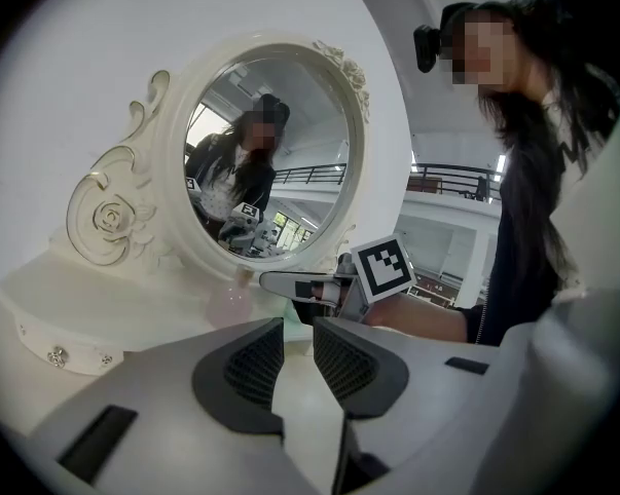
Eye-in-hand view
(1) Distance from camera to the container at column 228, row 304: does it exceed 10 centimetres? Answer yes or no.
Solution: yes
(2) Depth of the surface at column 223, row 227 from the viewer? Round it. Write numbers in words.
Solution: twenty-eight centimetres
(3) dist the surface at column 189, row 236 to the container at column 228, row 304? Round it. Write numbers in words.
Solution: twelve centimetres
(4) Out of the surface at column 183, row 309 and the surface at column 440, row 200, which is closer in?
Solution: the surface at column 183, row 309
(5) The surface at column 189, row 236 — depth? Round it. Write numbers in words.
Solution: twenty centimetres
